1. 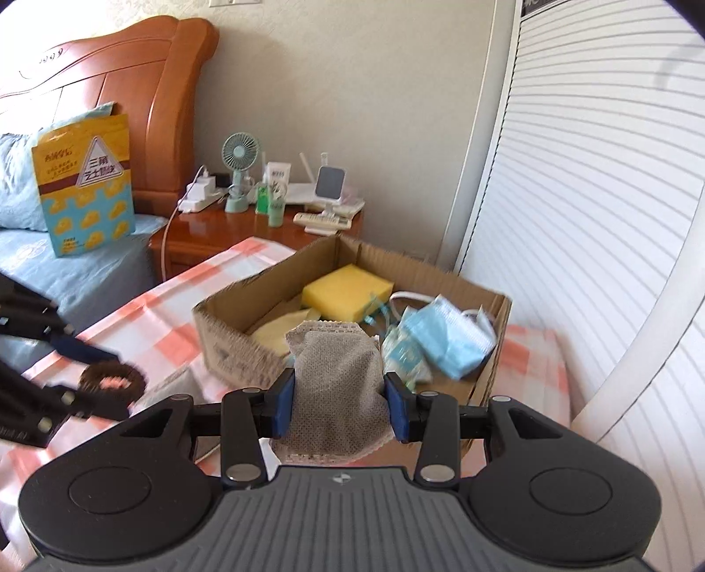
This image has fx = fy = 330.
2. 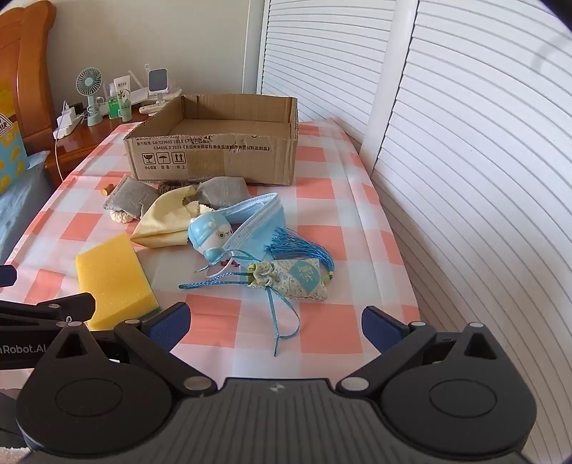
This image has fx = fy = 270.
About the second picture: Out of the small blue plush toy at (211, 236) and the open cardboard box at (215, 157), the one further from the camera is the open cardboard box.
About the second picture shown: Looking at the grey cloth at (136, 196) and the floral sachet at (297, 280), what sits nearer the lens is the floral sachet.
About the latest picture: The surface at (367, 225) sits 335 mm from the camera.
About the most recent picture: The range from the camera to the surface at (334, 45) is 511 mm.
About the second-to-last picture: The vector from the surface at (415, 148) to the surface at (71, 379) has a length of 951 mm.
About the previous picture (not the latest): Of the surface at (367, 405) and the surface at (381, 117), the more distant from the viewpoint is the surface at (381, 117).
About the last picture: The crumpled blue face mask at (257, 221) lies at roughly 272 mm from the camera.
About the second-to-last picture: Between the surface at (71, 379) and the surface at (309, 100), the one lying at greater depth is the surface at (309, 100).
